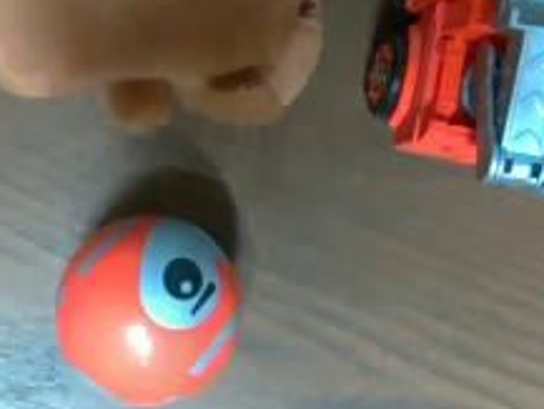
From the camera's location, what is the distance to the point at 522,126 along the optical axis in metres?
0.229

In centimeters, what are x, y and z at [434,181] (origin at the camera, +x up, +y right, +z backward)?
(0.9, 6.0, -30.8)

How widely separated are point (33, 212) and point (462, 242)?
0.157 m

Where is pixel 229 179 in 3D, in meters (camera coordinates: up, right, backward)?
(0.010, -0.016, -0.298)

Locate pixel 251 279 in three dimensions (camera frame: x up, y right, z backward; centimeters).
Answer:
(-2.7, -0.8, -29.9)

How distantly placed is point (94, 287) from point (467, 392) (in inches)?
5.79

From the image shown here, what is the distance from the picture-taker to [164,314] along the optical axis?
0.238m

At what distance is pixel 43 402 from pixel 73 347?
5.2 cm

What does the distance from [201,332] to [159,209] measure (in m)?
0.066

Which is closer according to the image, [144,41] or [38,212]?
[144,41]

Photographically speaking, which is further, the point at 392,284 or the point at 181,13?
the point at 392,284

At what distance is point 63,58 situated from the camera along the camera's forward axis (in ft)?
0.758

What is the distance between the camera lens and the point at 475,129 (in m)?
0.252

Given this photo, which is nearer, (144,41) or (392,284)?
(144,41)

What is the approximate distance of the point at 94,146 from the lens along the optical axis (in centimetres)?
29.1

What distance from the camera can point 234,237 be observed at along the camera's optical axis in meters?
0.298

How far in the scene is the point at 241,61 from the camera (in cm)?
22.9

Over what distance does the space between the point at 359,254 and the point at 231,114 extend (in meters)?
0.079

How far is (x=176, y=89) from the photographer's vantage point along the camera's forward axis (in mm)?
248

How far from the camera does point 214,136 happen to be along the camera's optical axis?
297mm

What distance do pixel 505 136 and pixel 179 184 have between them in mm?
119
